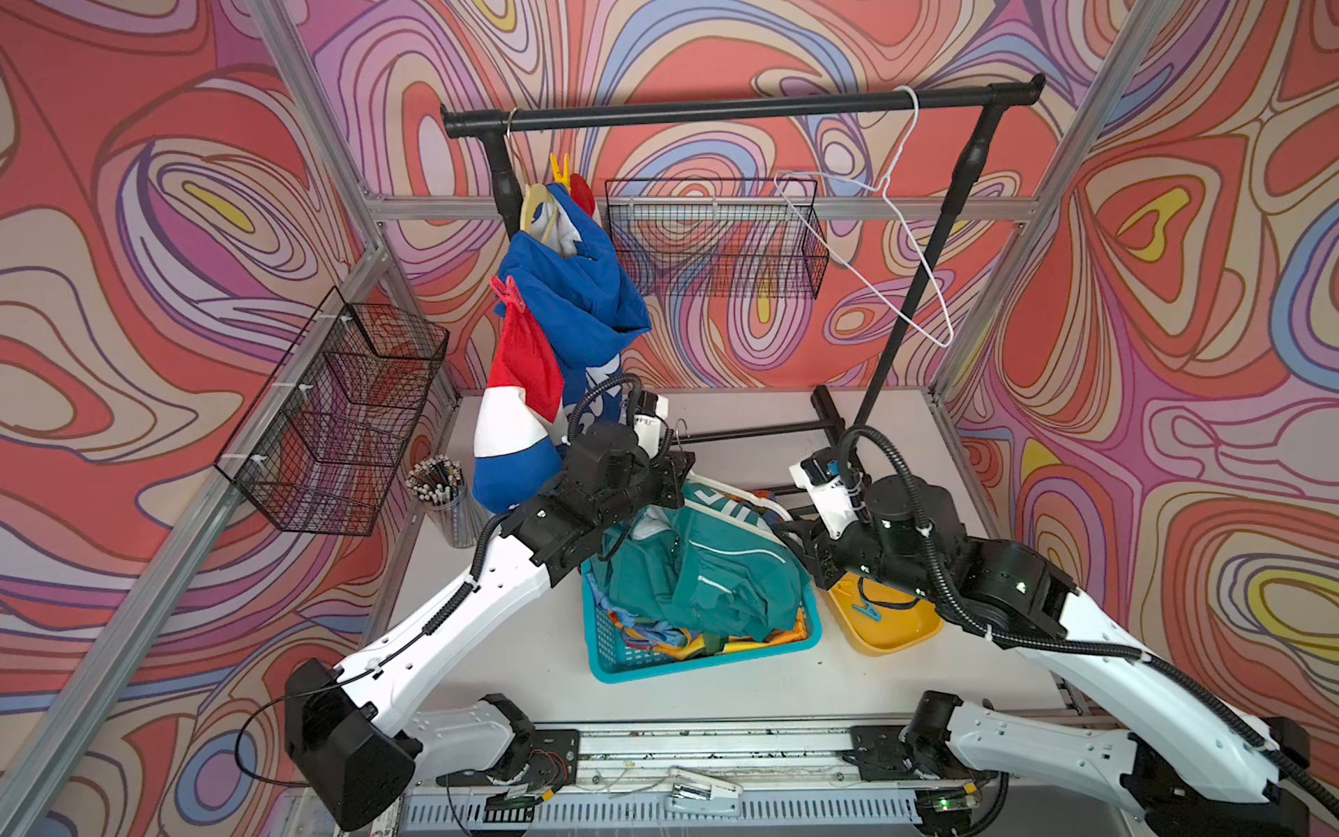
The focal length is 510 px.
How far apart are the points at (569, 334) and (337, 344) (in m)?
0.433
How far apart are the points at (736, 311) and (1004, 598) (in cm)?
81.1
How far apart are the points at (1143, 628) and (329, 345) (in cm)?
126.4
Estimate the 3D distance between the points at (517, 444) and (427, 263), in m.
0.618
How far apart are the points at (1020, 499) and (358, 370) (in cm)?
119.0
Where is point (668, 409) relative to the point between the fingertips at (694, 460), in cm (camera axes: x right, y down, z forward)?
-3.7, -6.7, -7.1
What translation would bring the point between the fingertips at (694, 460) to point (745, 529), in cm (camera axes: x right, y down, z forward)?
6.8, 9.3, -2.7
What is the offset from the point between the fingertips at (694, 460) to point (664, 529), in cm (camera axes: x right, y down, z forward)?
-4.5, 11.4, 8.8
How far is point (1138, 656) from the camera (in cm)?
40.4
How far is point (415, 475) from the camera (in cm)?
85.6
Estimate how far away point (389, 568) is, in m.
0.996
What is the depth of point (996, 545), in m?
0.468
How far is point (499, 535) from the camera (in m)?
0.506
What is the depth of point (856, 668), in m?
0.840
